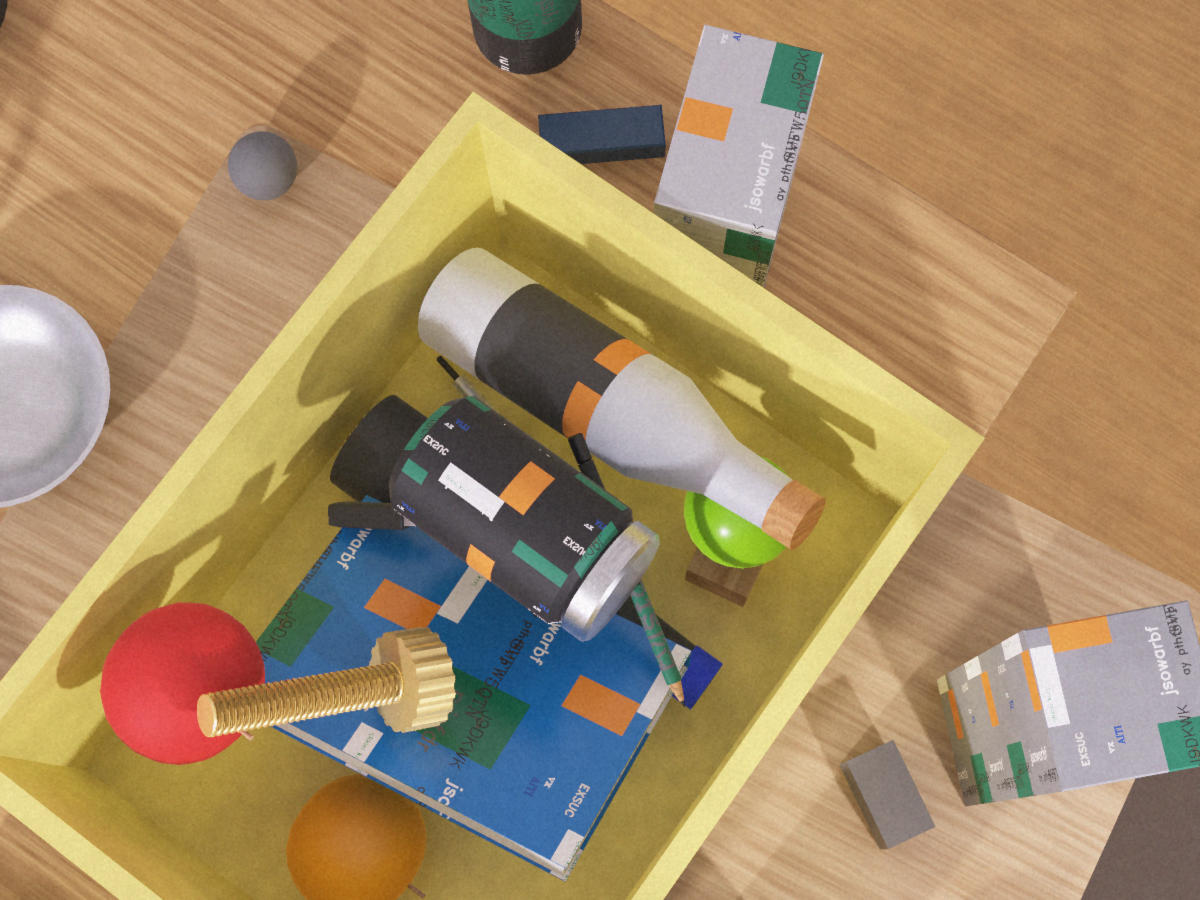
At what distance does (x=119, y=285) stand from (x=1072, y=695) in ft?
1.939

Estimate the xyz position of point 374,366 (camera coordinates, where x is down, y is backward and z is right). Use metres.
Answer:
(-0.046, -0.944, -0.124)

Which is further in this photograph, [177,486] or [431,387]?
[431,387]

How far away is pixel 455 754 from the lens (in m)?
0.829

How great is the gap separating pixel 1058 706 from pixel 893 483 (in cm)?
21.3

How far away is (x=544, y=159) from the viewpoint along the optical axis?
2.755 feet

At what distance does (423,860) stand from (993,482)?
1.133 meters

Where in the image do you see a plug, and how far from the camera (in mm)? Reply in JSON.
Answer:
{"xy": [366, 516], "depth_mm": 888}

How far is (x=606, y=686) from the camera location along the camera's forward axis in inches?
33.61

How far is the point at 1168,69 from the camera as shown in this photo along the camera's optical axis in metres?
2.021

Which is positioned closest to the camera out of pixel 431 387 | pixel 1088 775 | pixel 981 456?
pixel 1088 775

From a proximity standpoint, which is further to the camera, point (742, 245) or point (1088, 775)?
point (742, 245)

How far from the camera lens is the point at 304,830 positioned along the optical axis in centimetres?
86.8

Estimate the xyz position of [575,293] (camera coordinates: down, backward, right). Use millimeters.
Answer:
(-91, -999, -14)

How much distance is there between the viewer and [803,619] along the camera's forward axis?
3.128 feet

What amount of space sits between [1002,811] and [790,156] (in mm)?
372

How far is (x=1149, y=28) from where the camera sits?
2.034m

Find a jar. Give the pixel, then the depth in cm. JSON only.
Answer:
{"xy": [521, 516], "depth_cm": 79.1}

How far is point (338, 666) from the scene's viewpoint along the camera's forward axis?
855 mm
